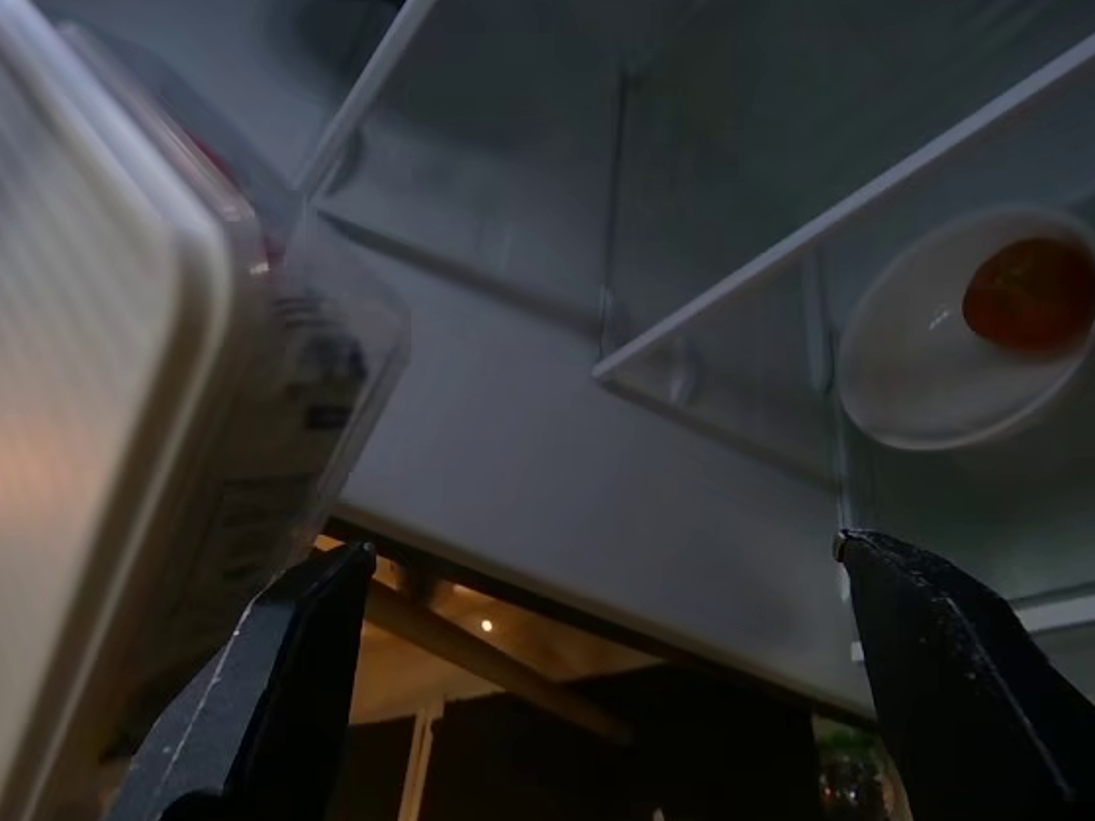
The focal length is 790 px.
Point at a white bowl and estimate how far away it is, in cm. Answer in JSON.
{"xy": [921, 383], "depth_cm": 45.8}
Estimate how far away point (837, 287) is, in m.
0.554
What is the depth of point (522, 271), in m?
0.412
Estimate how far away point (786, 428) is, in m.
0.471
